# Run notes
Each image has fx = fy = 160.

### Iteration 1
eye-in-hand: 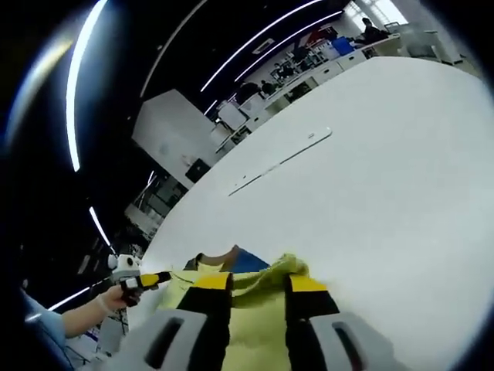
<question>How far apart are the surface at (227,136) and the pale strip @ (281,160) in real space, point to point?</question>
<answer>Roughly 2.185 m</answer>
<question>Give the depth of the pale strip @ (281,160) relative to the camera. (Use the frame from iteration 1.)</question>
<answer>Roughly 0.334 m</answer>
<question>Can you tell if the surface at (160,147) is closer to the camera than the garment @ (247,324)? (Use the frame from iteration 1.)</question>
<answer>No</answer>

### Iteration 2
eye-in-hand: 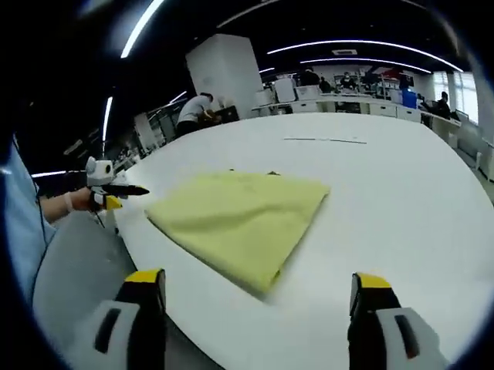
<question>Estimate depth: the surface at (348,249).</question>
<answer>Roughly 0.159 m</answer>
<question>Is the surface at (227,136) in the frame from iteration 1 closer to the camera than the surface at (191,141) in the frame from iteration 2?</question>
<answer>No</answer>
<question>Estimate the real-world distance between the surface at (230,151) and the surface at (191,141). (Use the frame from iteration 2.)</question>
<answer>Roughly 0.639 m</answer>
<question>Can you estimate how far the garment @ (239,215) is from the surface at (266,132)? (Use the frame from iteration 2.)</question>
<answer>Roughly 0.544 m</answer>
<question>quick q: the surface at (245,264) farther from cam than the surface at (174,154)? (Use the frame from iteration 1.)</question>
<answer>No</answer>
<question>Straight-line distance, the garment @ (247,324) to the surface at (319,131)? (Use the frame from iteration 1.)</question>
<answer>Roughly 0.345 m</answer>
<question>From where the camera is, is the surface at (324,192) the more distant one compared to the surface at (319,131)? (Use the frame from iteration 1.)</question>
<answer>No</answer>
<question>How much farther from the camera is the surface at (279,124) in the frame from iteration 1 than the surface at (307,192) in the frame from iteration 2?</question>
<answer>0.330 m</answer>
